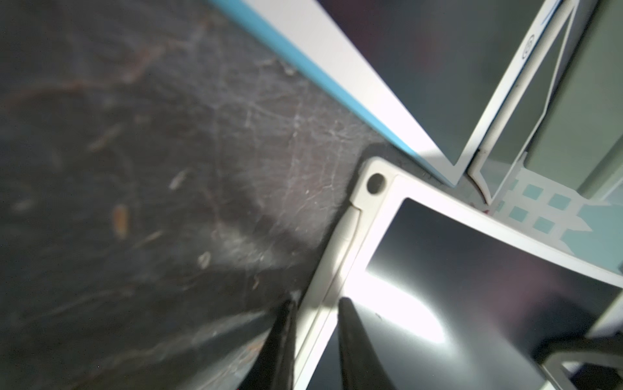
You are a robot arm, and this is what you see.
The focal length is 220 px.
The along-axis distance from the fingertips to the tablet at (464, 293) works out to 0.8 inches.
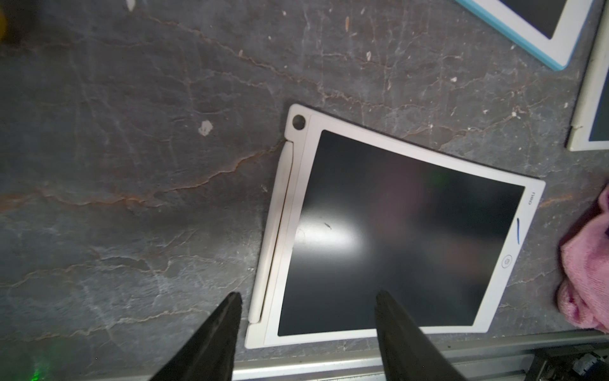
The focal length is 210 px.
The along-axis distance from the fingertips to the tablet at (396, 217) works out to 2.9 inches.
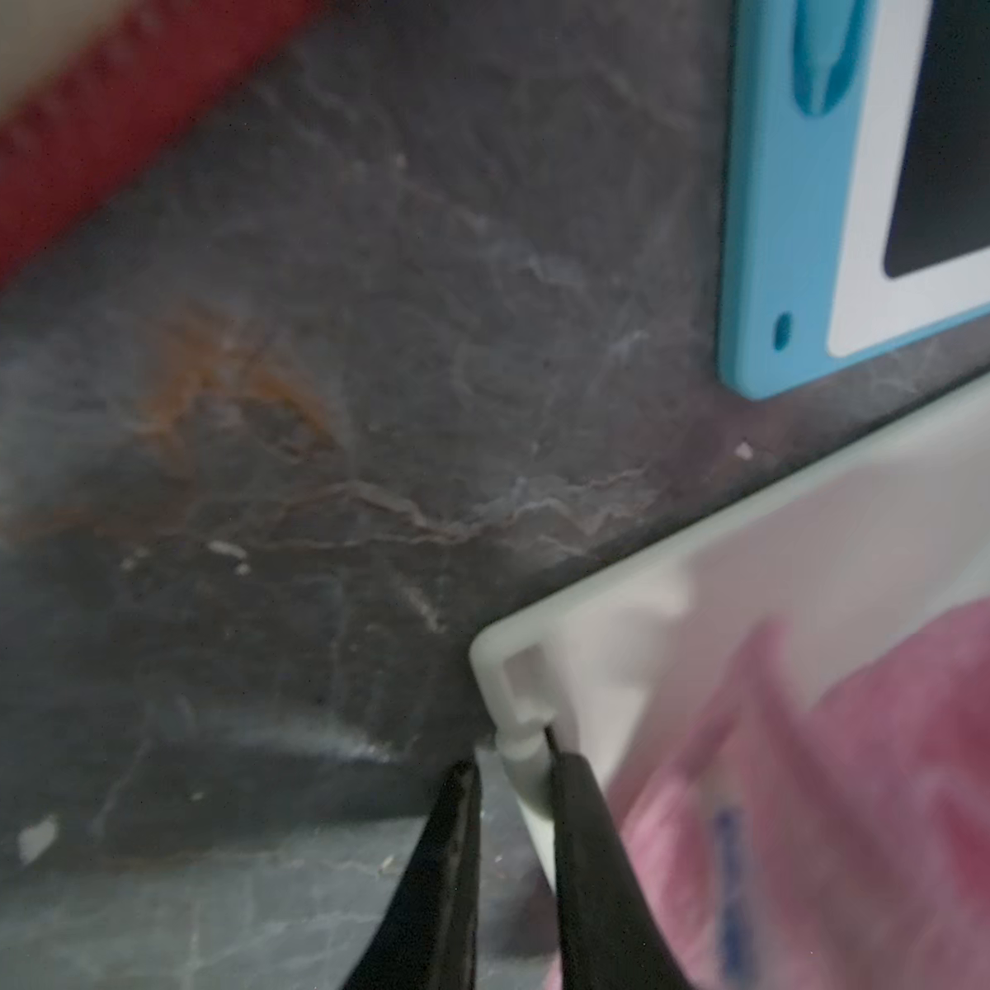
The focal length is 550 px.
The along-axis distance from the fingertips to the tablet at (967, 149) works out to 1.0 inches.
